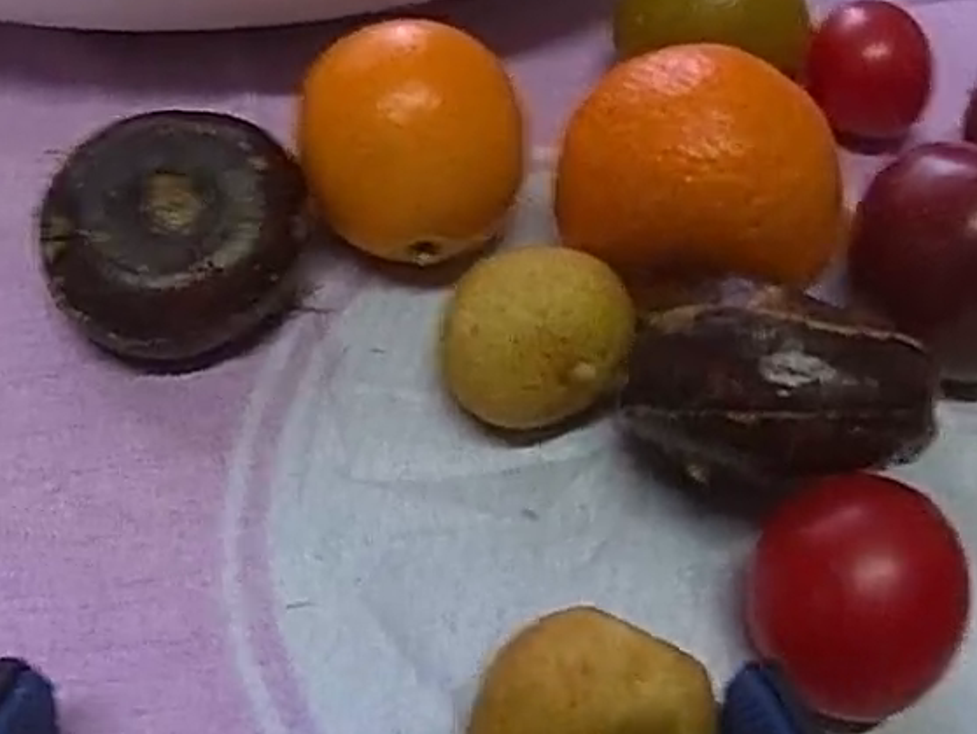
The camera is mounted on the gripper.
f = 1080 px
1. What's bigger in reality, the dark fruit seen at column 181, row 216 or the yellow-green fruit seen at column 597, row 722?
dark fruit
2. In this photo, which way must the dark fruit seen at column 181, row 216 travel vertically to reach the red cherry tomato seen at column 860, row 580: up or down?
down
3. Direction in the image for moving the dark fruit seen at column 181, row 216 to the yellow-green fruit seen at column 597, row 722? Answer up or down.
down
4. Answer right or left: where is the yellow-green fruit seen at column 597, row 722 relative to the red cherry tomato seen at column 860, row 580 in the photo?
left
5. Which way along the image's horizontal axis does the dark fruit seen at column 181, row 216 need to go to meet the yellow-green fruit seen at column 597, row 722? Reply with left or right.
right
